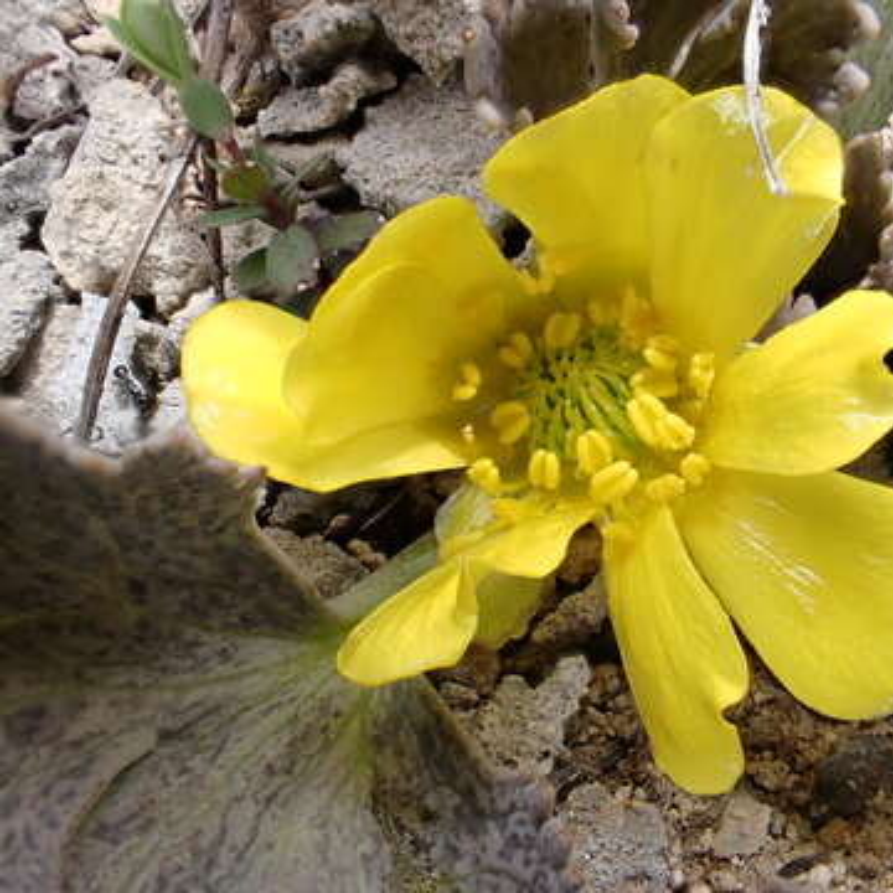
what depth is the yellow flower near 623,420 at
I need it in m.
0.112
what depth is the green leaf near 291,259 at
I need it in m.
0.119
what depth is the gray rock near 122,202 at
I need it in m.
0.128
